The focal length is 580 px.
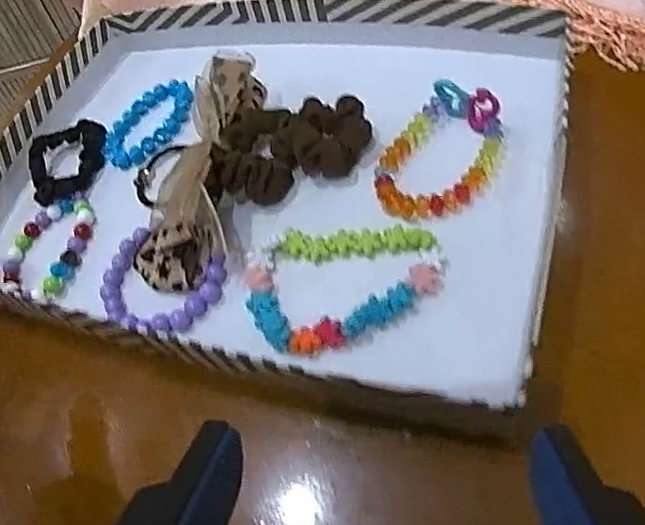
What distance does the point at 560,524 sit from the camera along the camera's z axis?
0.09 metres

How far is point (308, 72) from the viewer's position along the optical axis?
340mm

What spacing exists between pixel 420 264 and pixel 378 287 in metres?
0.02

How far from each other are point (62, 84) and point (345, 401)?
309 mm

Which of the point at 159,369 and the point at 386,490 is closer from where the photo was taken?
the point at 386,490

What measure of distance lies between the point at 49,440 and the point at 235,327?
0.350 ft

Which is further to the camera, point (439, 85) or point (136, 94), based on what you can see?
point (136, 94)

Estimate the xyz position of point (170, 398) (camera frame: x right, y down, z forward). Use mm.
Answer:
(-66, 57, 238)

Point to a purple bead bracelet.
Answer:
(163, 291)

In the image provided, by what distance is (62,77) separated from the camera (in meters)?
0.37

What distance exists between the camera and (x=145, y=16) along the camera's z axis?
0.38 m

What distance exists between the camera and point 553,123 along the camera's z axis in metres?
0.27

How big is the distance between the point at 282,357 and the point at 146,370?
0.07m

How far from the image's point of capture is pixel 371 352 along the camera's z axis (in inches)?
8.90

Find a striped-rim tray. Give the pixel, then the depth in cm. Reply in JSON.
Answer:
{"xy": [257, 367], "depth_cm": 20.3}

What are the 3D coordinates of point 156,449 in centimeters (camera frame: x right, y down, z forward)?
(-7.0, 7.7, 22.6)

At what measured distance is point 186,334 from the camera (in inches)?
9.91

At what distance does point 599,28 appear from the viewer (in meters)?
0.31

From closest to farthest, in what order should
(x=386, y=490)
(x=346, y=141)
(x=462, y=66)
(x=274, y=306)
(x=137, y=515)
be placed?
(x=137, y=515) < (x=386, y=490) < (x=274, y=306) < (x=346, y=141) < (x=462, y=66)
